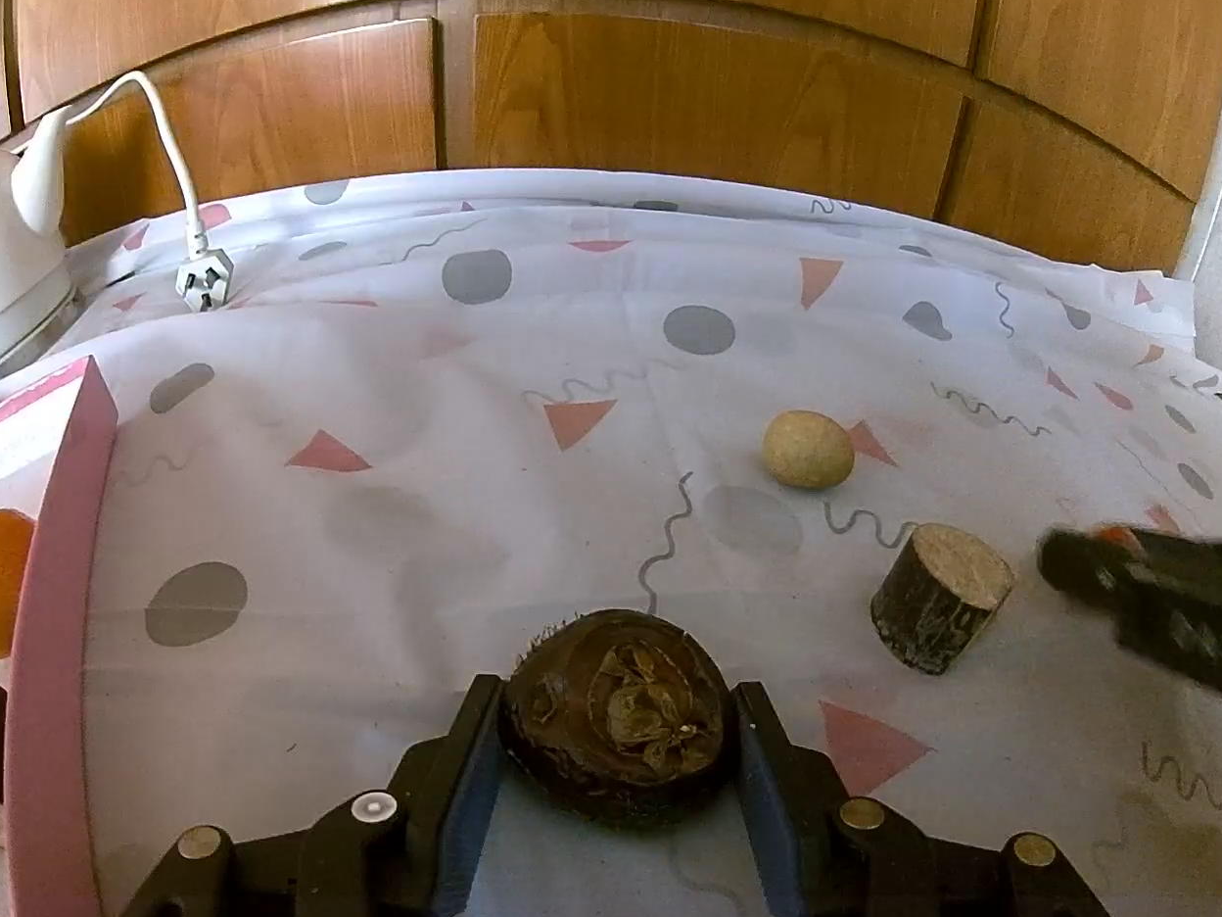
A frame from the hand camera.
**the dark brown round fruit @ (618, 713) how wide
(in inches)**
1.7 inches

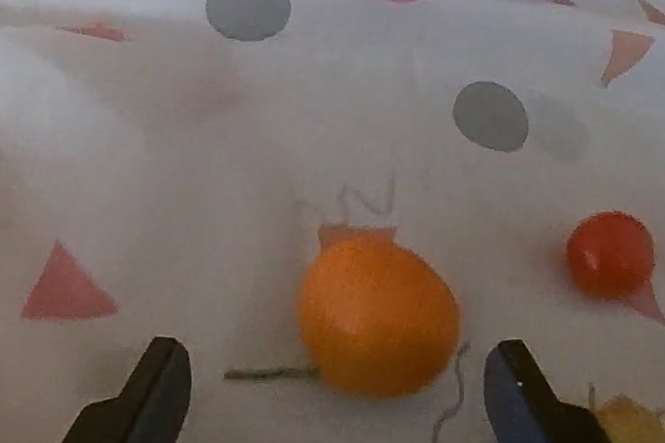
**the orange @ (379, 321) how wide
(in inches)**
1.5 inches

